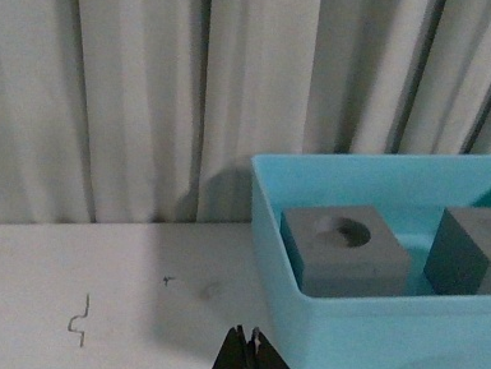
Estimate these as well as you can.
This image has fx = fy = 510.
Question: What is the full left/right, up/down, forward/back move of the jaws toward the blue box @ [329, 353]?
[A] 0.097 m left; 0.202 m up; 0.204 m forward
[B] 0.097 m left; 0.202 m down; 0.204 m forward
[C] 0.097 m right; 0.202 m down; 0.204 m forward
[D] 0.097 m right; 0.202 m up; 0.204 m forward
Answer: C

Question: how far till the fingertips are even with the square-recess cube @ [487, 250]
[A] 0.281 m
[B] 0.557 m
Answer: A

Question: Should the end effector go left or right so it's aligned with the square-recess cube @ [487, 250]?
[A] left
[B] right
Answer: B

